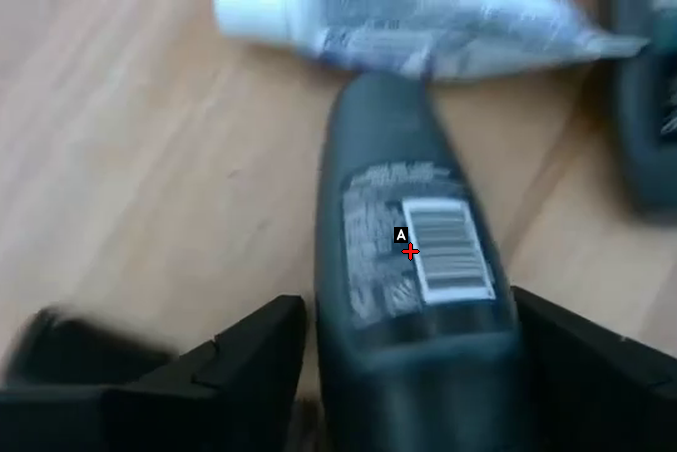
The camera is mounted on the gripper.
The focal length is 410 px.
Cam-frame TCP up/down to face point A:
Up.
